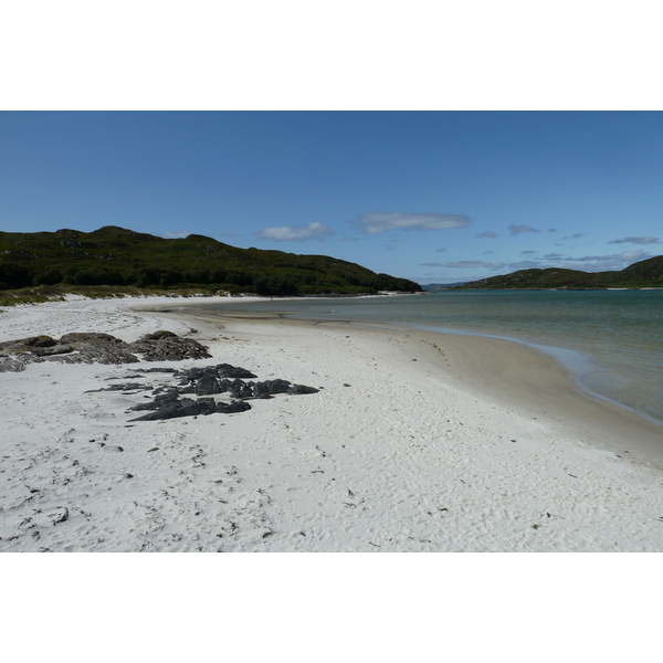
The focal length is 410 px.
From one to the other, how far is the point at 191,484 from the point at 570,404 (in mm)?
10429

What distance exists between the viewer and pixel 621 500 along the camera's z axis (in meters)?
6.05

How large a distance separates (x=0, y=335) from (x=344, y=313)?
121 feet

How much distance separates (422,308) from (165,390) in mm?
54990

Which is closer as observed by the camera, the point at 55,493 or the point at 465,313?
the point at 55,493

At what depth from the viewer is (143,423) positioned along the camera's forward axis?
7.94 metres

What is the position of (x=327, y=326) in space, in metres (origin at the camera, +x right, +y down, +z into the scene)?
(-0.32, -0.41, 33.31)

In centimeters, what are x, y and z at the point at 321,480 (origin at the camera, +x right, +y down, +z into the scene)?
(-16, 222, 609)

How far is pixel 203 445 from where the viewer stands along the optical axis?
278 inches

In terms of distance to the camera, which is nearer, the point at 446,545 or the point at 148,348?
the point at 446,545

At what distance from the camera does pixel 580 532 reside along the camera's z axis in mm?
5160

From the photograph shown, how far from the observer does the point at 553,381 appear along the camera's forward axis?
46.5 ft

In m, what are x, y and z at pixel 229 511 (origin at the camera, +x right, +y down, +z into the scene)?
(-1.28, 2.24, 5.09)

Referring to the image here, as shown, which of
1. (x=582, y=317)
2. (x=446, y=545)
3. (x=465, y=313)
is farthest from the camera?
(x=465, y=313)

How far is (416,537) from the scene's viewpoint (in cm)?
484

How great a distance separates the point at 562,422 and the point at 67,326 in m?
25.9

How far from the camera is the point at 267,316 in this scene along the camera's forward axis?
43.7 meters

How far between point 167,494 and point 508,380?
1229 centimetres

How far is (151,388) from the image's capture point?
10.4m

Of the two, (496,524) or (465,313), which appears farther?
(465,313)

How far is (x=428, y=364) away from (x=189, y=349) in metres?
9.56

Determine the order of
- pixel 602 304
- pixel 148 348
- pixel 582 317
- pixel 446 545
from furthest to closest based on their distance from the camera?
pixel 602 304, pixel 582 317, pixel 148 348, pixel 446 545

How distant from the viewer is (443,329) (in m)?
31.4
